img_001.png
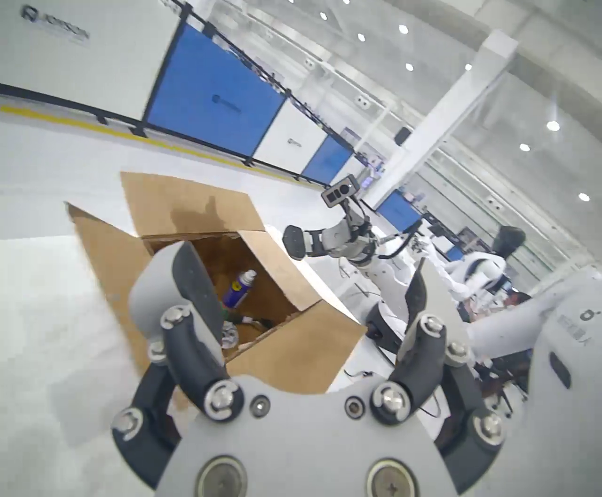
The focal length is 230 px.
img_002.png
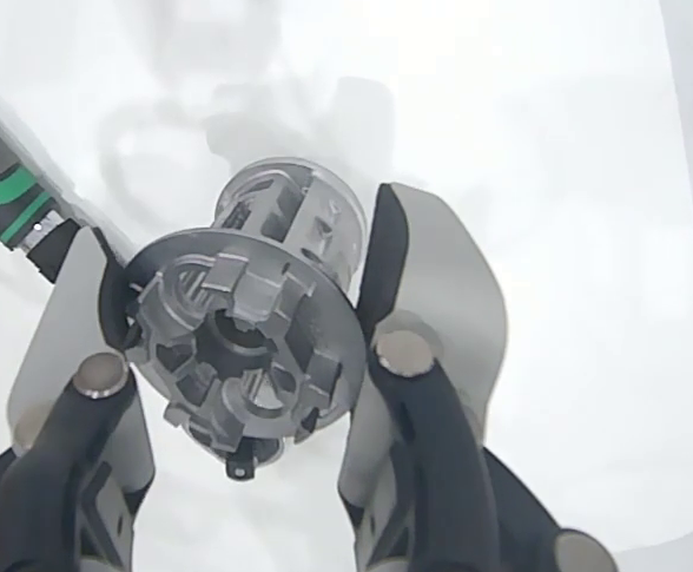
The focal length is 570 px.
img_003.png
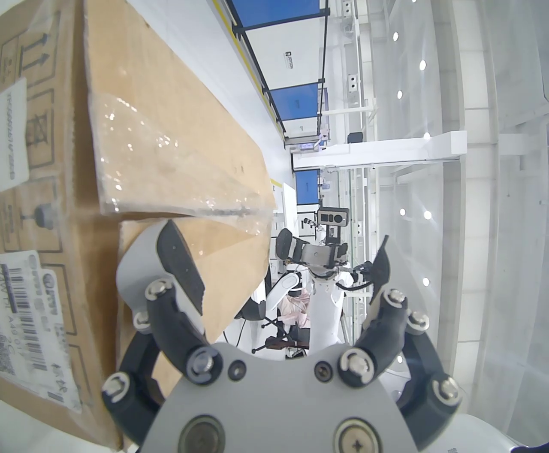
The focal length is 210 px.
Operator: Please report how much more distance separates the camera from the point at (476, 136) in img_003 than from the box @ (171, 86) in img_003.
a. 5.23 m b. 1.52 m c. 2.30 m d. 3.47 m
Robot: d
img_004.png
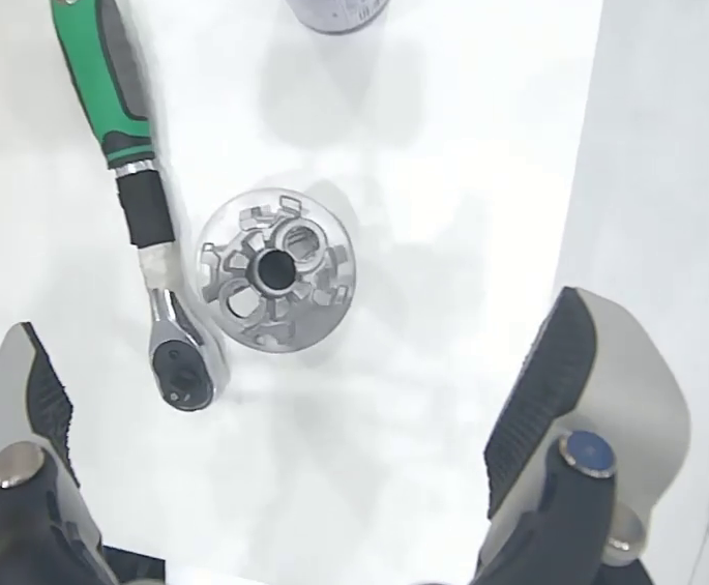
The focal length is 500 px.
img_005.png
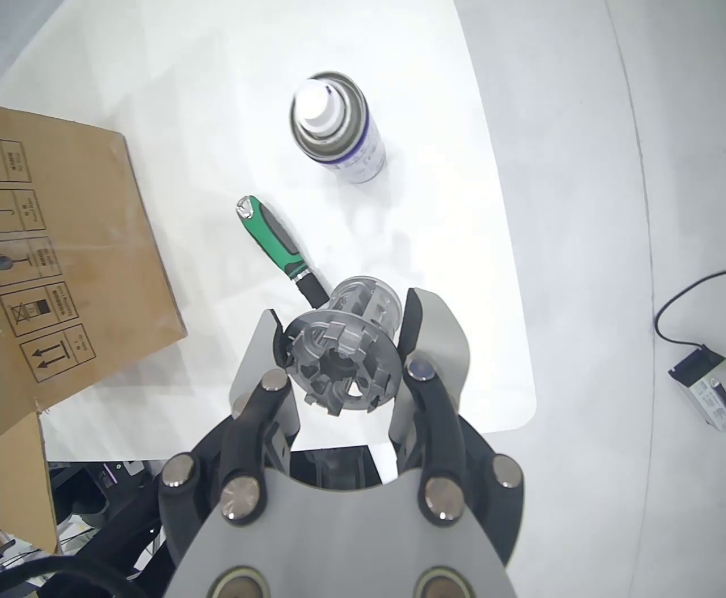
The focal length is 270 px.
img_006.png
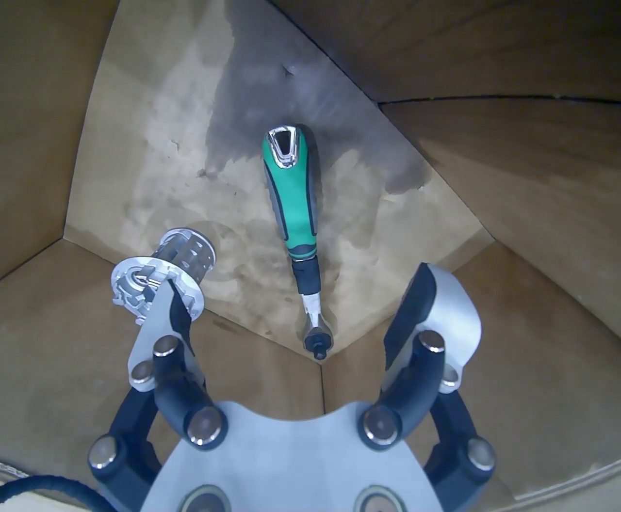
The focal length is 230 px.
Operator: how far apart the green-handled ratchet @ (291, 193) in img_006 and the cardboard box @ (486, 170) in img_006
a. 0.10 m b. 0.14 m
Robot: a
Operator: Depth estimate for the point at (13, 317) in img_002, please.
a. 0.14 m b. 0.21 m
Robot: b
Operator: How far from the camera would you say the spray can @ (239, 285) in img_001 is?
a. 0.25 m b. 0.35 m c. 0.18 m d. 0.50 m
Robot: d
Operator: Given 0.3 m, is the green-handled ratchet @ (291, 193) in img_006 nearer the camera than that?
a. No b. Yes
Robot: b
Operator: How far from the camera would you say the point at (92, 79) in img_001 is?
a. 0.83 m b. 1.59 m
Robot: b
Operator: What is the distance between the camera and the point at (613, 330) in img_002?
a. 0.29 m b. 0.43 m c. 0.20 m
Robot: c
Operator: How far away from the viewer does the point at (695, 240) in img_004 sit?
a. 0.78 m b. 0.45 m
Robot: a
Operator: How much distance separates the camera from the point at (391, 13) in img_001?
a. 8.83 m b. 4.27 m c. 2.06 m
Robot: b
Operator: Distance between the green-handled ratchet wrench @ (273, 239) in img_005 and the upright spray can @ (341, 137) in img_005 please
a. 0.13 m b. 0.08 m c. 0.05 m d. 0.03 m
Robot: a
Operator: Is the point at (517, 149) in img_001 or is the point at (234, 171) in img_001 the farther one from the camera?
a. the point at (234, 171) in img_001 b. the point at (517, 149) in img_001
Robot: b
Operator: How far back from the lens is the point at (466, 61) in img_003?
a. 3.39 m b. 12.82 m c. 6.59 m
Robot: a
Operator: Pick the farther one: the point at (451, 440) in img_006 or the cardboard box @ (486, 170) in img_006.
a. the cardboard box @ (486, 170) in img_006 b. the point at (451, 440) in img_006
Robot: a
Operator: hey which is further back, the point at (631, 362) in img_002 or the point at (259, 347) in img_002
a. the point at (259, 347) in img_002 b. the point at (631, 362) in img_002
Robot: b
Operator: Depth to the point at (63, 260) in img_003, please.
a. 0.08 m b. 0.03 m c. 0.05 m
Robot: a
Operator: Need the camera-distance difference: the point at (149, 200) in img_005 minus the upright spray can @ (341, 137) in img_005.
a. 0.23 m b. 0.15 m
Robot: b
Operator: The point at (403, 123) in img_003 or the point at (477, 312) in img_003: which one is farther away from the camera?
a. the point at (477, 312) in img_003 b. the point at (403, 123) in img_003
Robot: b
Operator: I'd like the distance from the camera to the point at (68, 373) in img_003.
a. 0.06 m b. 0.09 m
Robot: b
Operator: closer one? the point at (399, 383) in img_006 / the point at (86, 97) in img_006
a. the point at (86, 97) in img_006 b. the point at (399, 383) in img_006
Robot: b
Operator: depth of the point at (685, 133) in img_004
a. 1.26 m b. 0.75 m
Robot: b
